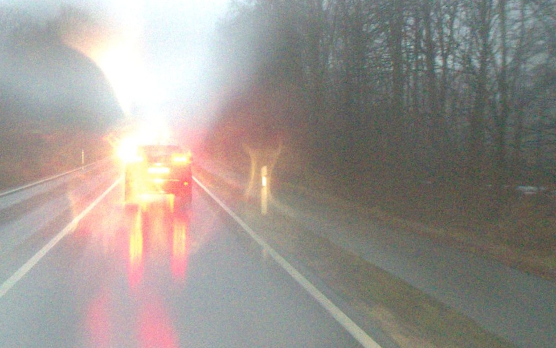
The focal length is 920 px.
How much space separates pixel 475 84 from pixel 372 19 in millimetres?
4917

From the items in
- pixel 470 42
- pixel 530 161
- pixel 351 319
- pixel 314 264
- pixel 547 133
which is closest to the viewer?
pixel 351 319

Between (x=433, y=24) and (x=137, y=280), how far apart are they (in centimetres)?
1680

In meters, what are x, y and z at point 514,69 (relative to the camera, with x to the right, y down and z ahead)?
(8.46, -3.58, 34.05)

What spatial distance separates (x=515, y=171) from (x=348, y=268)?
15967 mm

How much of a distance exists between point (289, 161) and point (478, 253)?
6820 mm

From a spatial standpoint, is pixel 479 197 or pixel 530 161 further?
pixel 479 197

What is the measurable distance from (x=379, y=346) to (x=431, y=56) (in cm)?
2608

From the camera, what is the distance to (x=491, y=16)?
111 feet

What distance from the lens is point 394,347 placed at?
23.7ft

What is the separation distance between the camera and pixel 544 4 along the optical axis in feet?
72.9

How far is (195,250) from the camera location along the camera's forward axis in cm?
2274

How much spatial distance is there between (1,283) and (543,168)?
1995cm

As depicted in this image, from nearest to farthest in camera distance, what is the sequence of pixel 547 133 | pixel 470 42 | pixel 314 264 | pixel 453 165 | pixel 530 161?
1. pixel 314 264
2. pixel 547 133
3. pixel 530 161
4. pixel 470 42
5. pixel 453 165

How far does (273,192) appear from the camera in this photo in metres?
21.2

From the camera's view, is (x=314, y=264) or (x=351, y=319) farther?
(x=314, y=264)

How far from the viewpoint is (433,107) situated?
109ft

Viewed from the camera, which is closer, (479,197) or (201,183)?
(201,183)

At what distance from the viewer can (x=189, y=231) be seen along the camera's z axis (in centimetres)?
2276

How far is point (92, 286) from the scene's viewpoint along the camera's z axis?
9.68 meters

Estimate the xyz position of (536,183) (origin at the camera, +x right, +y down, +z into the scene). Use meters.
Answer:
(6.22, 0.22, 23.07)

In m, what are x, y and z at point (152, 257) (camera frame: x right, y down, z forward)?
(-3.08, 1.96, 22.51)

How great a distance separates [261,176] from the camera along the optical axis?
69.5 ft
